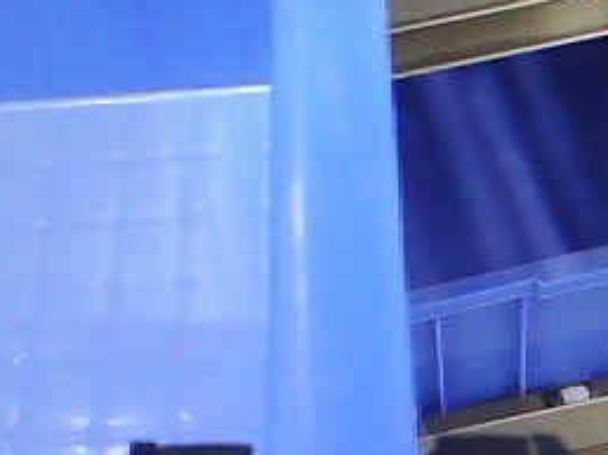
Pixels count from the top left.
closer: the spot at 121,373 or the spot at 566,343	the spot at 121,373
camera depth of the spot at 227,368	296 millimetres
camera proximity the spot at 324,404 vs the spot at 229,156	the spot at 324,404
the spot at 514,380 → the spot at 227,368 length	680 millimetres
the spot at 324,404 / the spot at 229,156 distance	225 millimetres
